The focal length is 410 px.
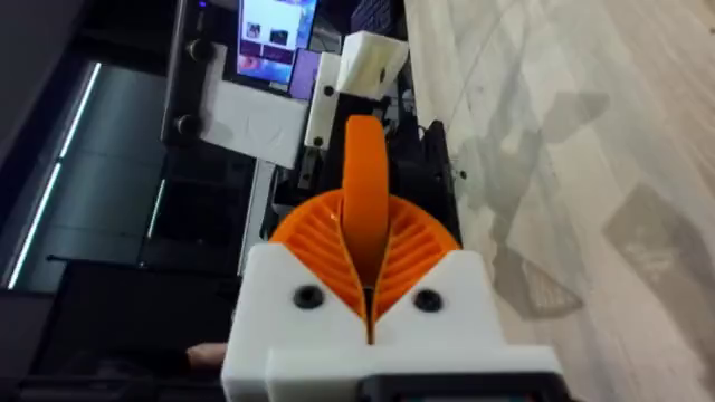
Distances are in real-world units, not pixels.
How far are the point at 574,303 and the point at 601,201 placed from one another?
73 millimetres

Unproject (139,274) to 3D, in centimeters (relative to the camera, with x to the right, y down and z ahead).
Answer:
(-103.3, 36.6, 188.9)

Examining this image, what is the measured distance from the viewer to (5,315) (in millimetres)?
2060

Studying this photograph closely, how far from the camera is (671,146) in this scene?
239 millimetres

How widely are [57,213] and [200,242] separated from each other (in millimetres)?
1005

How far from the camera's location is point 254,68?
2478 mm

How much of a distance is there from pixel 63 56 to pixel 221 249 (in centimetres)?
184.7

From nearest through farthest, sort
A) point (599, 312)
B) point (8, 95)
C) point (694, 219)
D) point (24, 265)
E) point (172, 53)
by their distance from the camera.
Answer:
point (694, 219) → point (599, 312) → point (172, 53) → point (8, 95) → point (24, 265)

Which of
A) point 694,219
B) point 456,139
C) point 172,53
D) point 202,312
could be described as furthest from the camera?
point 202,312

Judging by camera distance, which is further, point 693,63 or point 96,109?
point 96,109

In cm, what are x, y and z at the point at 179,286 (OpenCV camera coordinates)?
(-86.6, 43.3, 193.5)

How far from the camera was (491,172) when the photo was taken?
1.384ft

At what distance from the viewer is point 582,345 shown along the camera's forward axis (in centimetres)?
27.4

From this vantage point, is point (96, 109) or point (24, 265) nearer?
point (24, 265)

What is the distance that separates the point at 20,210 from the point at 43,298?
0.960 metres

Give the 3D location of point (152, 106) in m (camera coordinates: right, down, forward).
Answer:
(-1.832, -0.776, 3.567)

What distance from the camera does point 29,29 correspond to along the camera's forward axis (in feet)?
9.097

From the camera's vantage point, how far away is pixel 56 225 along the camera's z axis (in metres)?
2.946

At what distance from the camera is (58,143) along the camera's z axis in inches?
124.20

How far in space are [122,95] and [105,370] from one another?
3.076 m

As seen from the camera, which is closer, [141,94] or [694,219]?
[694,219]

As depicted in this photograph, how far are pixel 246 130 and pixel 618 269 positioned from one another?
0.951 ft

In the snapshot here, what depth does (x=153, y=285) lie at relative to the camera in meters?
1.892
